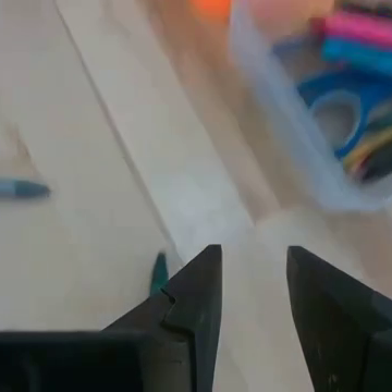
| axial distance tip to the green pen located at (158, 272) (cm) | 5 |
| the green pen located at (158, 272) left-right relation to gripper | left |
